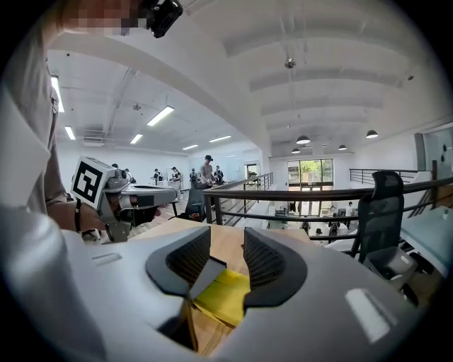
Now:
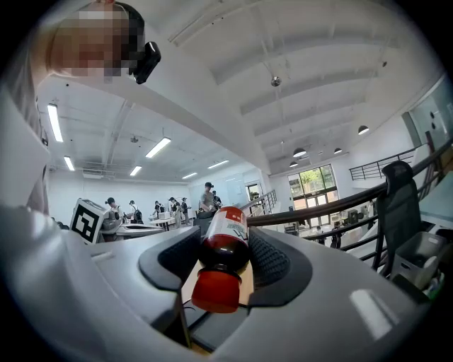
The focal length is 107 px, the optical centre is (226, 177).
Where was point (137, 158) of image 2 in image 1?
[139, 125]
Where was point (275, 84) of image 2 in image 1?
[289, 66]
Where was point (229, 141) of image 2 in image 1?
[233, 116]
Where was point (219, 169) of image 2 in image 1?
[220, 143]
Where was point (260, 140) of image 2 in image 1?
[266, 120]
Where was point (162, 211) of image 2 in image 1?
[160, 179]
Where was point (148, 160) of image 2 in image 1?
[150, 129]
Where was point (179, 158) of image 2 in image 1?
[181, 128]
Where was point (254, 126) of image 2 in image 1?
[262, 104]
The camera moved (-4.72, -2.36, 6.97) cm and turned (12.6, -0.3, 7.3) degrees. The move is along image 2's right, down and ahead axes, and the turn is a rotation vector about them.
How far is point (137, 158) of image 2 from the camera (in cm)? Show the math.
Match in image 1: (139, 125)
Lens distortion: too large to triangulate
Depth ~ 422.8 cm
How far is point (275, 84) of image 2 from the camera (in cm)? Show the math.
Match in image 1: (289, 66)
Lens distortion: too large to triangulate
Depth ~ 142.9 cm
